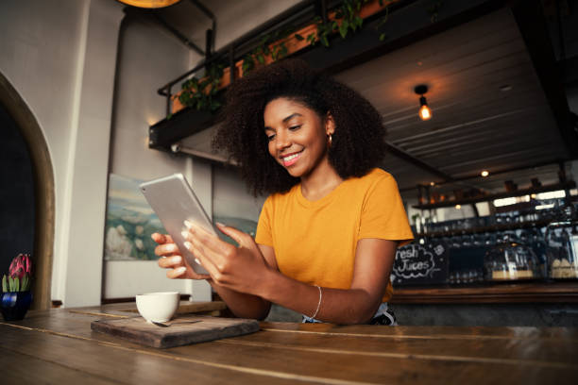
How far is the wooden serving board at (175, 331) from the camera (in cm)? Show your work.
Opposite edges: (92, 330), (259, 330)
Actual span ≈ 38.6 cm
Span in the image = 259 − 92 = 167 px
Focal length ≈ 360 px
Distance from the camera = focal length × actual span / span in the image = 360 × 38.6 / 167 = 83.2 cm
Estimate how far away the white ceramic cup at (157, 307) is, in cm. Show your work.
Opposite edges: (135, 302), (179, 302)
Actual span ≈ 11.0 cm
Span in the image = 179 − 135 = 44 px
Distance from the camera = focal length × actual span / span in the image = 360 × 11.0 / 44 = 90.0 cm
